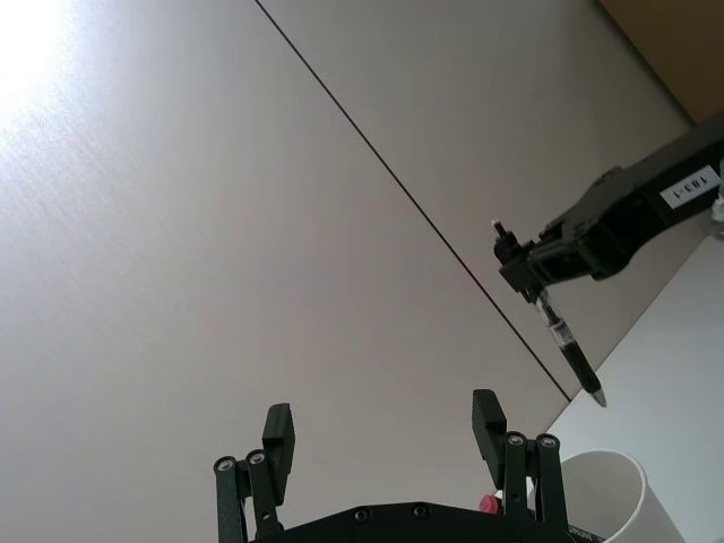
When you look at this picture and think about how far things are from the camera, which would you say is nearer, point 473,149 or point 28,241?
Point 28,241.

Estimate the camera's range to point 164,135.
0.542 m.

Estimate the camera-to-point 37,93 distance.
0.513 m.

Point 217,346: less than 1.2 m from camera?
Yes.

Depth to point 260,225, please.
0.544 m.

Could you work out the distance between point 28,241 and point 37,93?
0.182 m.

